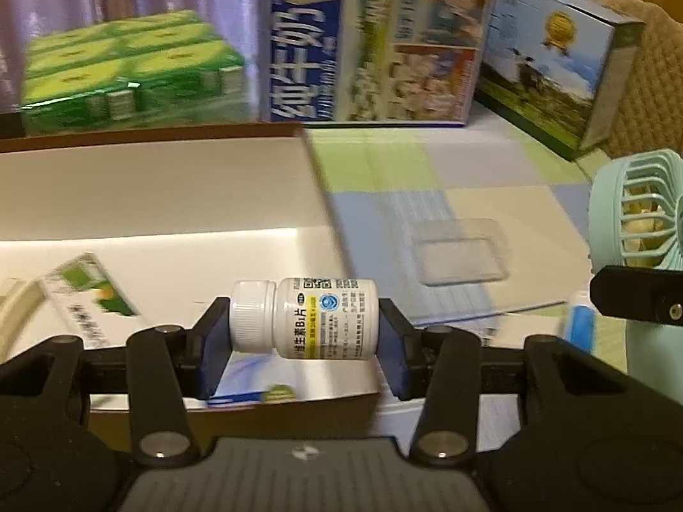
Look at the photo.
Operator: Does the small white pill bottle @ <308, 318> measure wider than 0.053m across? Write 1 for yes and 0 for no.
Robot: 0
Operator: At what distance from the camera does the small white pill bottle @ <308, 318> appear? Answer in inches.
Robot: 5.1in
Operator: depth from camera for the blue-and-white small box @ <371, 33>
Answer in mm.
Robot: 531mm
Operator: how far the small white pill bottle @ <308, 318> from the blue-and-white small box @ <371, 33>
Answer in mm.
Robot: 467mm
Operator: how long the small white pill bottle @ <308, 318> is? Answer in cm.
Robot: 4.1cm
